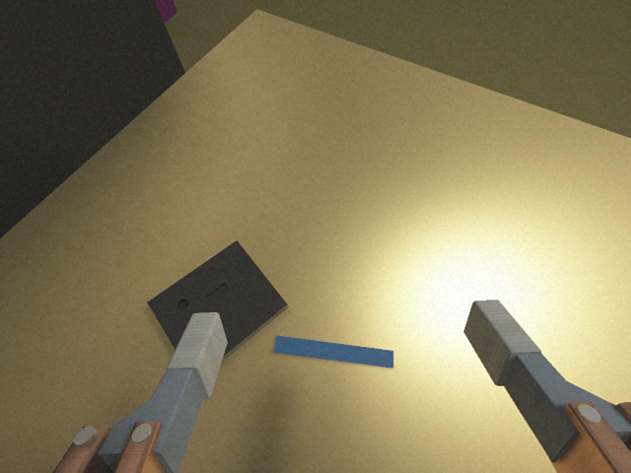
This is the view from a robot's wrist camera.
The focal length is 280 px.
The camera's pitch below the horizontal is 65°.
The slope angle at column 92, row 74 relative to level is 90°.
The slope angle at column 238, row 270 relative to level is 0°.
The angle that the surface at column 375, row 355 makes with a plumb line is 90°.
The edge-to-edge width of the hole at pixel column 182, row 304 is 1 cm.
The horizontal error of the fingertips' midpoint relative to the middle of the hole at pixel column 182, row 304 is 13 cm.
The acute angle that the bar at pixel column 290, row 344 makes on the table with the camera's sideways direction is 7°.
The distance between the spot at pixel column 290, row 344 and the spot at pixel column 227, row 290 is 8 cm.
